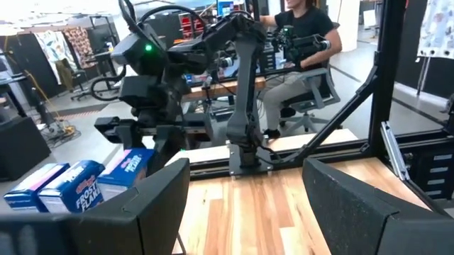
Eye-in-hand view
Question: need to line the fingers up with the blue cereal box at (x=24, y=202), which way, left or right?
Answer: left

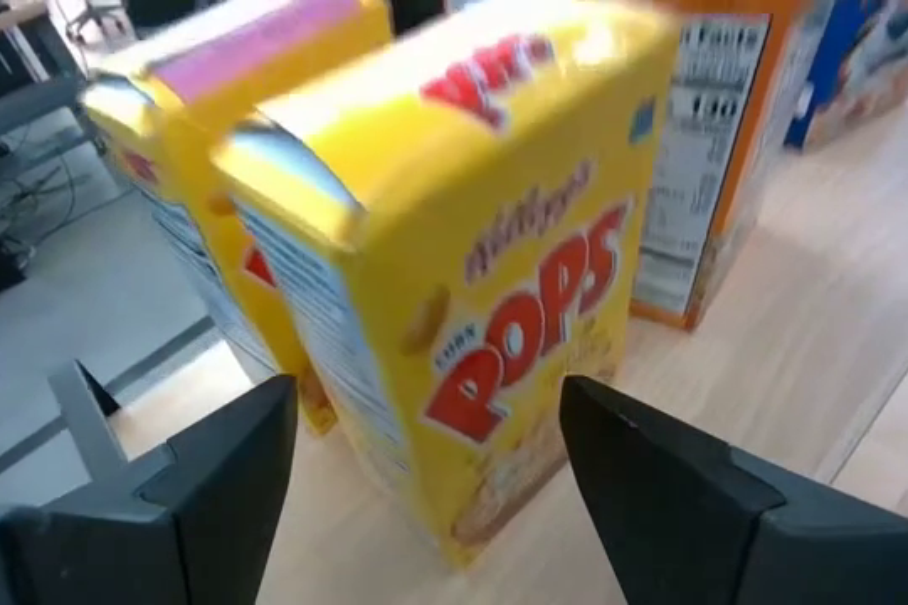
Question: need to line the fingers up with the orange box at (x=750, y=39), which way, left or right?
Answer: right

